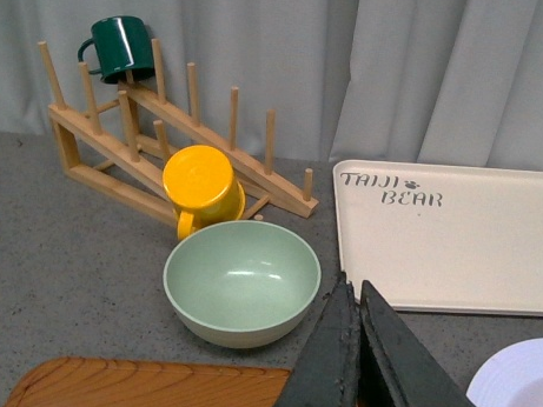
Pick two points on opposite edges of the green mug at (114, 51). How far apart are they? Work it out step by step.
True size: about 8.1 cm
Edge pixels: (111, 17), (118, 82)
Apparent size = sqrt((118 - 111)^2 + (82 - 17)^2) = 65 px
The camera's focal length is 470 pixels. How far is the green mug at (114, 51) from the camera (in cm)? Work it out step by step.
Distance from the camera = focal length * true size / apparent size = 470 * 8.1 / 65 = 58.6 cm
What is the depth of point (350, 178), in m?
0.669
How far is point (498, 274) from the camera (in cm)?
52.2
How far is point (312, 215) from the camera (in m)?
0.596
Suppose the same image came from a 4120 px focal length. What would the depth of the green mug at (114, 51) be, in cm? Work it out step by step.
Distance from the camera = focal length * true size / apparent size = 4120 * 8.1 / 65 = 513.4 cm
